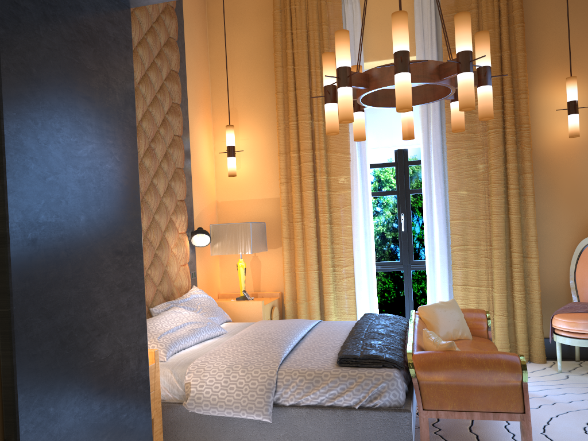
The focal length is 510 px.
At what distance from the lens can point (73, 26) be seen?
4.70ft

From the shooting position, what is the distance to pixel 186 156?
4.80 m

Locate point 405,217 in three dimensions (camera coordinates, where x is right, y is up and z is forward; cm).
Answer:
(116, 15, 533)

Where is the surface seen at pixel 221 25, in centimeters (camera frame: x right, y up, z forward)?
(-79, 224, 555)

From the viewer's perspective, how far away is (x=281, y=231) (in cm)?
522

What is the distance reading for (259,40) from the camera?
17.9 feet

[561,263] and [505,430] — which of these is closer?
[505,430]

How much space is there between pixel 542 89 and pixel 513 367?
125 inches

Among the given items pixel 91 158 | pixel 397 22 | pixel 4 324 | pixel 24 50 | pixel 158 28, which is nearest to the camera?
pixel 4 324

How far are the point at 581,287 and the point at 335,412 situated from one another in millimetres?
2974

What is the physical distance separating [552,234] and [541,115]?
1.12 m

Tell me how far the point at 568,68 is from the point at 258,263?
3553mm

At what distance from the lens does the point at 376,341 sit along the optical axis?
3.21 metres

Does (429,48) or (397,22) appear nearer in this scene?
(397,22)

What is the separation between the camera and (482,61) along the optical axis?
3.10 meters

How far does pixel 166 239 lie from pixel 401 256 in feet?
8.10

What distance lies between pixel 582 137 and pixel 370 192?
2.00 m

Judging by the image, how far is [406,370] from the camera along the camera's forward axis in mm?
3044

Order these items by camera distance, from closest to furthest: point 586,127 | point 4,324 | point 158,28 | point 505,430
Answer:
point 4,324 < point 505,430 < point 158,28 < point 586,127

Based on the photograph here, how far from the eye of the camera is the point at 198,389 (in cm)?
292

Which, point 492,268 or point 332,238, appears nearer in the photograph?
point 492,268

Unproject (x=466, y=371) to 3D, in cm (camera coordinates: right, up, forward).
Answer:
(93, -75, 274)

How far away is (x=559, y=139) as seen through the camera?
4.76 m
